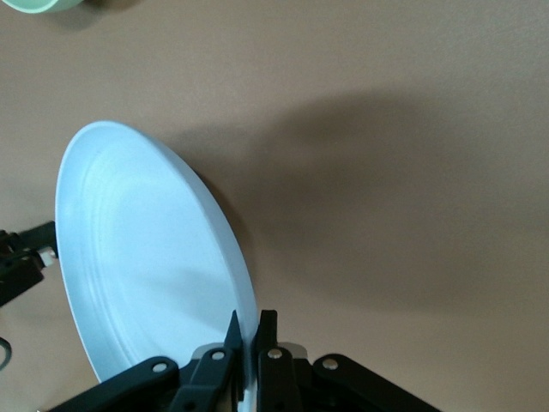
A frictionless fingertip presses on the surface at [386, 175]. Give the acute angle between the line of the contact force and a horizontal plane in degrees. 90 degrees
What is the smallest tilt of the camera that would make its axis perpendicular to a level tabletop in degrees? 30 degrees
